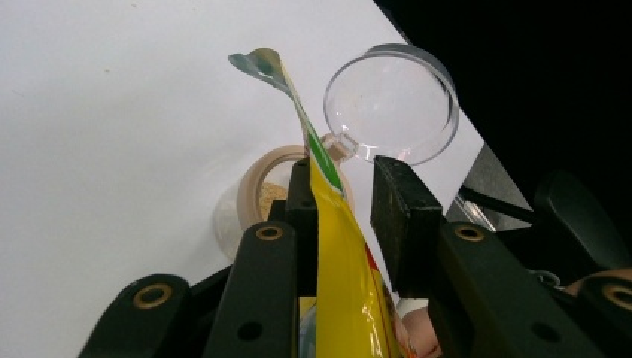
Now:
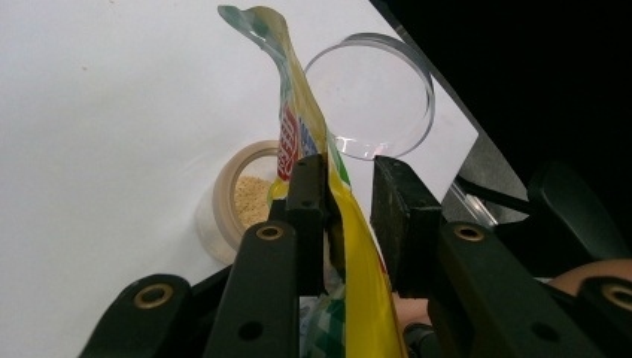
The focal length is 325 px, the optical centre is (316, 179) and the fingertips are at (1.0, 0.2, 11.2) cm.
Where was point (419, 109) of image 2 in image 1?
[441, 116]
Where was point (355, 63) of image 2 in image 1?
[380, 72]
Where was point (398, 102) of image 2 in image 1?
[421, 109]
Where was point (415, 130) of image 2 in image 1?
[437, 137]
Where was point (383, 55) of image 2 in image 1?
[409, 65]
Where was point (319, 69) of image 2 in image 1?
[345, 79]
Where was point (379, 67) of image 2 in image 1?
[403, 76]
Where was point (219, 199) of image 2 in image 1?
[246, 201]
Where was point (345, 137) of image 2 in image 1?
[368, 145]
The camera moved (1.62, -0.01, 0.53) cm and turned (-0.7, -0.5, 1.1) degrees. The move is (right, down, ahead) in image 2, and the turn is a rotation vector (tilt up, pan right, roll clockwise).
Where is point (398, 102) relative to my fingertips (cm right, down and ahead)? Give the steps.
Same point in image 1: (421, 109)
Lens distortion: small
Without the rotation = (421, 109) rotated by (0.7, 0.5, -1.1) degrees = (423, 103)
Parallax in x = 423 - 398 = 25 px
Pixels from centre = 423 - 316 = 107 px
Depth = (focal length * move right - pixels from centre * move ahead) / parallax = (325 * 1.62 - 107 * 0.53) / 25 = (526.5 - 56.71) / 25 = 469.79 / 25 = 18.8 cm
Right of the camera = (x - centre x) * depth / focal length = (398 - 316) * 18.8 / 325 = 4.7 cm
Down from the camera = (y - centre y) * depth / focal length = (102 - 179) * 18.8 / 325 = -4.5 cm
Offset = (right, down, depth) - fingertips = (4.7, -4.5, 18.8) - (1.0, 0.2, 11.2) = (3.7, -4.7, 7.6) cm
If I closed now, would that point be between the fingertips? no
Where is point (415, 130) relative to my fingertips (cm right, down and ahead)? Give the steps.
Same point in image 1: (437, 137)
Lens distortion: small
Without the rotation = (437, 137) rotated by (0.7, 0.5, -1.1) degrees = (440, 130)
Parallax in x = 440 - 415 = 25 px
Pixels from centre = 440 - 316 = 124 px
Depth = (focal length * move right - pixels from centre * move ahead) / parallax = (325 * 1.62 - 124 * 0.53) / 25 = (526.5 - 65.72) / 25 = 460.78 / 25 = 18.4 cm
Right of the camera = (x - centre x) * depth / focal length = (415 - 316) * 18.4 / 325 = 5.6 cm
Down from the camera = (y - centre y) * depth / focal length = (130 - 179) * 18.4 / 325 = -2.8 cm
Offset = (right, down, depth) - fingertips = (5.6, -2.8, 18.4) - (1.0, 0.2, 11.2) = (4.6, -3.0, 7.2) cm
If I closed now, would that point be between the fingertips? no
